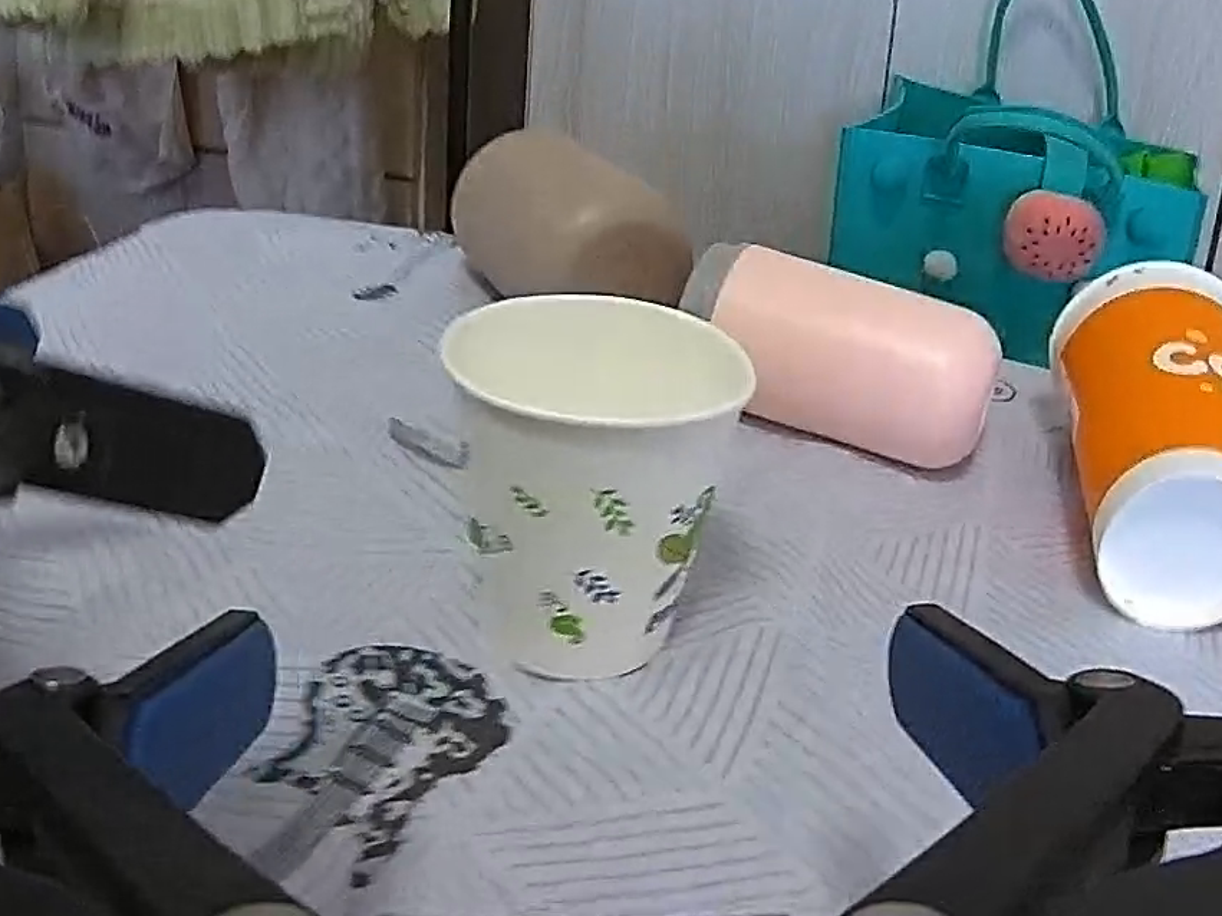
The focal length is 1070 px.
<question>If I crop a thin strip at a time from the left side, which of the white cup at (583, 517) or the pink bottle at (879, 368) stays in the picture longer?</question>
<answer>the pink bottle</answer>
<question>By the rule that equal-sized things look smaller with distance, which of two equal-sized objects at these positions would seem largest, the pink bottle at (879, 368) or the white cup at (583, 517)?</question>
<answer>the white cup</answer>
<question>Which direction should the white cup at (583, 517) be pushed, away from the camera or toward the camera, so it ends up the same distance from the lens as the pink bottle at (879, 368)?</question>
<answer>away from the camera</answer>
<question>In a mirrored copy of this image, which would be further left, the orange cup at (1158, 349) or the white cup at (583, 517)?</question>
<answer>the orange cup</answer>
